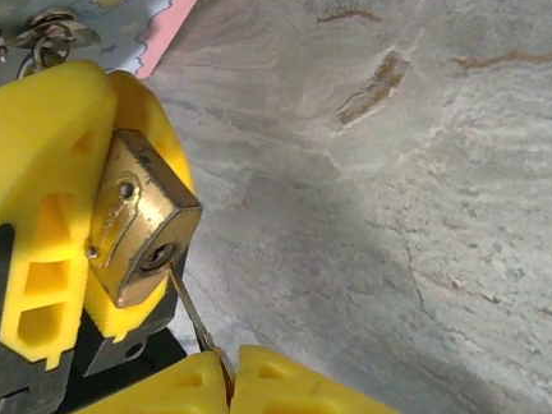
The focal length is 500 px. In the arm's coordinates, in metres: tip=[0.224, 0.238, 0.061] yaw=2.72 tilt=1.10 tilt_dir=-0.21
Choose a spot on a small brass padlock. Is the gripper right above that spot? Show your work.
Small brass padlock: at (138, 217)
Going straight down, the gripper lands at: (413, 288)
Gap right in the image ~ -0.029 m
Gap up in the image ~ 0.021 m
Image right, in the arm's axes = (cos(yaw), sin(yaw)) = (cos(2.72), sin(2.72)) = (-0.912, 0.409)
Image up, in the arm's axes = (-sin(yaw), cos(yaw)) = (-0.409, -0.912)
Move = gap right * image right + gap up * image up = -0.029 * (-0.912, 0.409) + 0.021 * (-0.409, -0.912) = (0.018, -0.031) m
Target = tip + move = (0.224, 0.238) + (0.018, -0.031) = (0.242, 0.207) m
Length of the move = sqrt(0.018**2 + (-0.031)**2) = 0.036 m
Lined up (within 0.02 m)? 0.036 >= 0.02, so no
